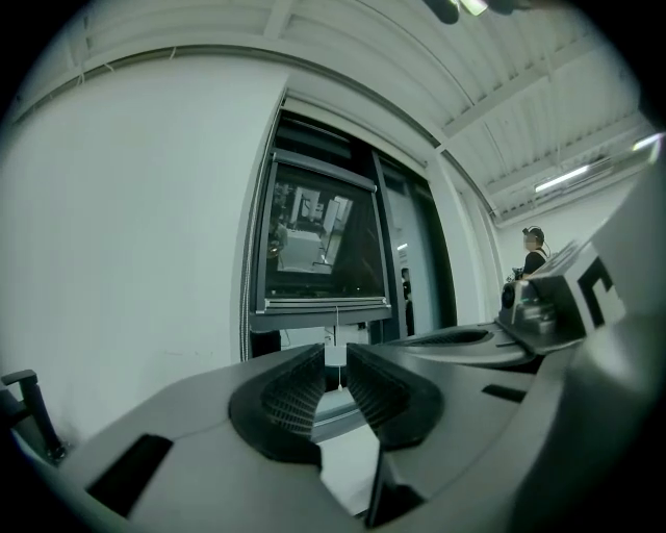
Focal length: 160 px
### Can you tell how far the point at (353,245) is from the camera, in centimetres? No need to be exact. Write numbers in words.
seventy-seven centimetres

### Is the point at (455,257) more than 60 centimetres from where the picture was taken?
yes

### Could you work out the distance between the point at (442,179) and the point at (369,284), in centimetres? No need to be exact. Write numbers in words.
one hundred twenty-nine centimetres

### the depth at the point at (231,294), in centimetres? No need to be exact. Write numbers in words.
twenty-nine centimetres

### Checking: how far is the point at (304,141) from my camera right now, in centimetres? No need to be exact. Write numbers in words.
ninety-three centimetres

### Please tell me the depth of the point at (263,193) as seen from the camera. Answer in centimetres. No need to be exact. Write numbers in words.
sixty-two centimetres

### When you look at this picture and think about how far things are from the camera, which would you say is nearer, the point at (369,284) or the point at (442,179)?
the point at (369,284)

